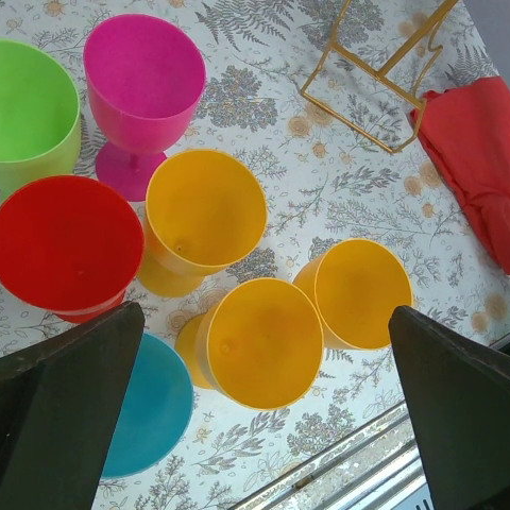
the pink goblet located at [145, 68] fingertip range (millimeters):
270
